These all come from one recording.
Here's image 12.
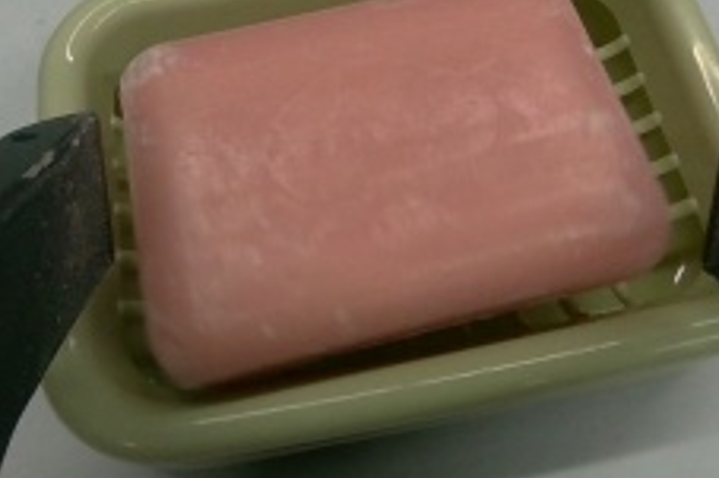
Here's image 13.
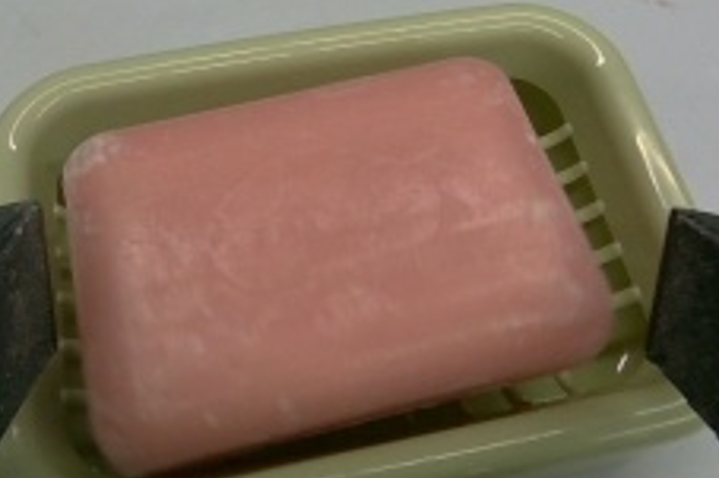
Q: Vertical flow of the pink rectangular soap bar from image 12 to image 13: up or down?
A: Down
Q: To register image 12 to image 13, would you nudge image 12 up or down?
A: Down
